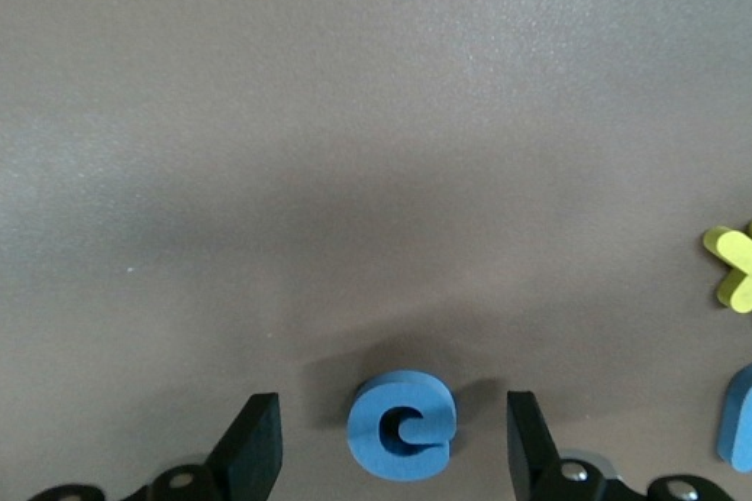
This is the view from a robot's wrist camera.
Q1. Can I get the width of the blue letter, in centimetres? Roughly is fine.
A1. It's about 3 cm across.

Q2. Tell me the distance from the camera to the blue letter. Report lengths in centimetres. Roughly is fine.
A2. Estimated at 16 cm.

